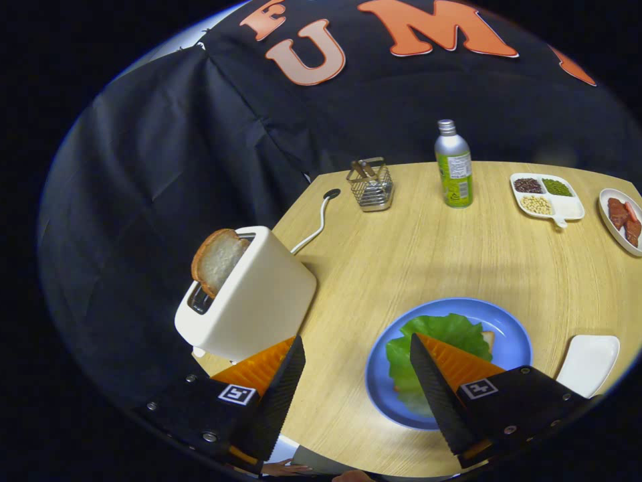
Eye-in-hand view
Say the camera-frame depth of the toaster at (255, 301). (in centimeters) 27.9cm
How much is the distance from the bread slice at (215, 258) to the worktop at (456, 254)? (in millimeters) 356mm
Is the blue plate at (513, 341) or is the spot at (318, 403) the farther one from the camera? The spot at (318, 403)
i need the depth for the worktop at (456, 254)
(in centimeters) 30.3cm
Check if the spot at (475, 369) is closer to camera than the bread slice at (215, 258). Yes
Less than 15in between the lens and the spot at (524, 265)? Yes
